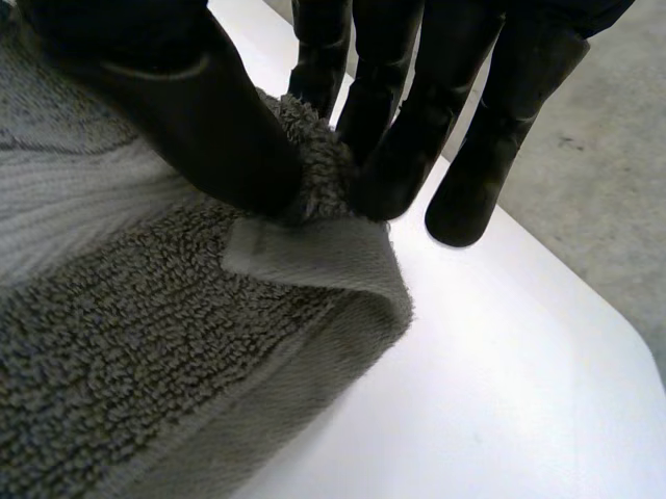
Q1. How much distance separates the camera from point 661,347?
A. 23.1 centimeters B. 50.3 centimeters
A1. B

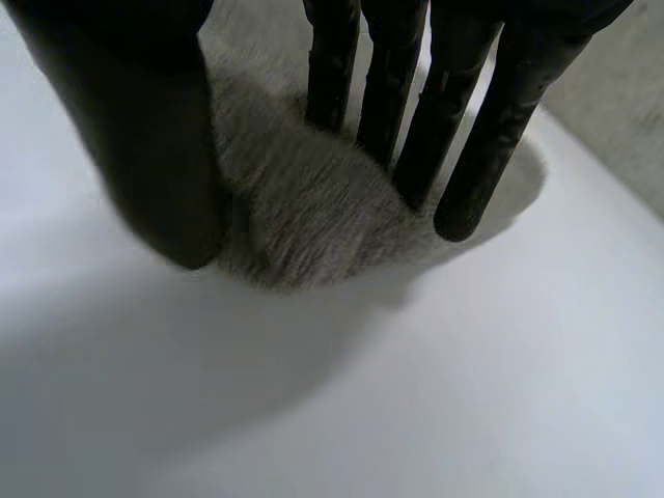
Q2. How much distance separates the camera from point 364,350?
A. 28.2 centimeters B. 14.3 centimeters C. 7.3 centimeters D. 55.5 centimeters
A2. B

